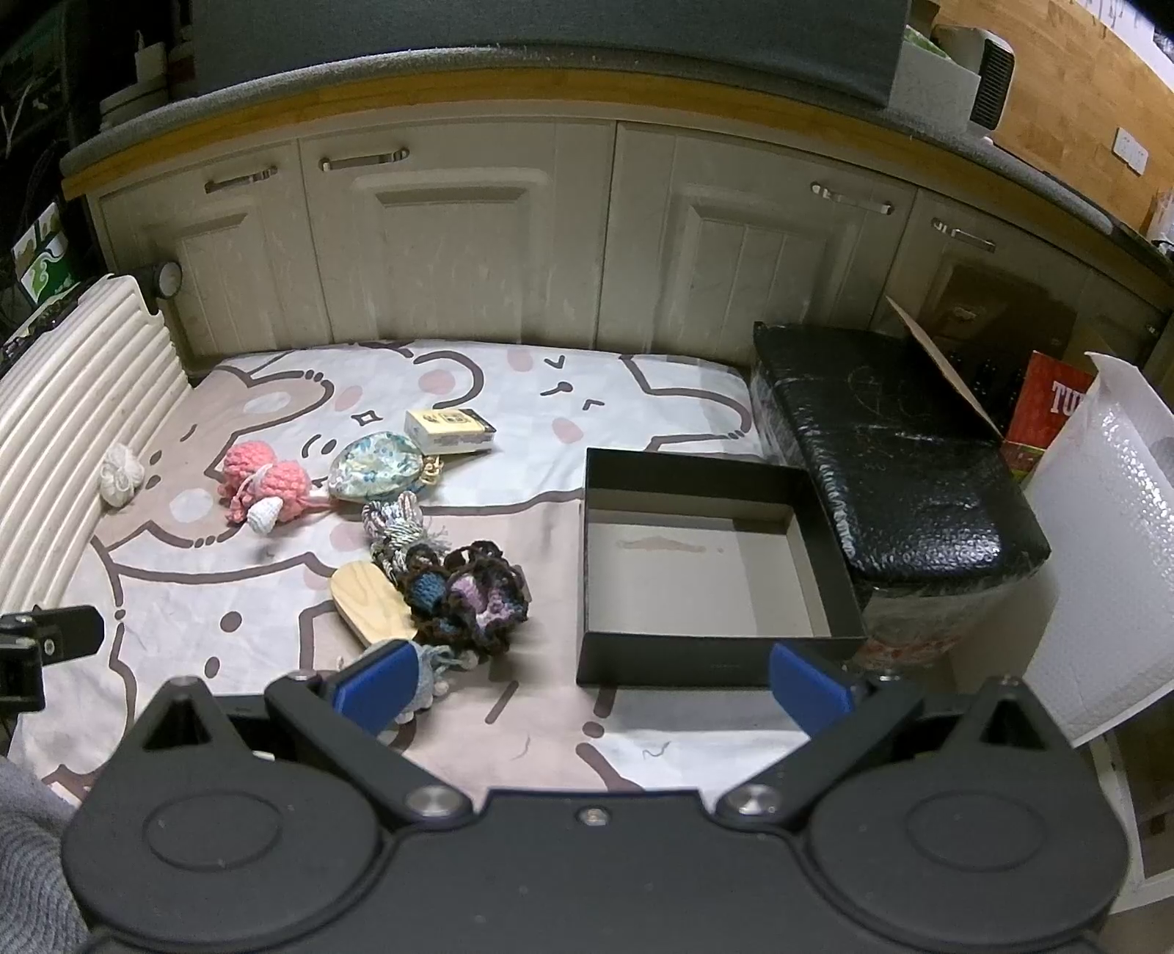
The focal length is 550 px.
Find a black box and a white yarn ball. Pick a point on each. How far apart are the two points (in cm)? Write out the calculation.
Black box: pixel (711, 561), depth ~ 45.2 cm
White yarn ball: pixel (128, 475), depth ~ 42.8 cm
Offset in the image plane ~ 61.1 cm
Depth offset = 45.2 - 42.8 = 2.4 cm
Total distance = sqrt(offset in the image plane**2 + depth offset**2) = sqrt(61.1**2 + 2.4**2) = 61.1 cm
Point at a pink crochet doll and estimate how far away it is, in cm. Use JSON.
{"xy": [266, 492], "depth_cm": 40.6}
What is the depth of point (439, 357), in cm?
61.9
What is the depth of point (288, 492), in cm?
41.4
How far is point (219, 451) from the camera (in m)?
0.499
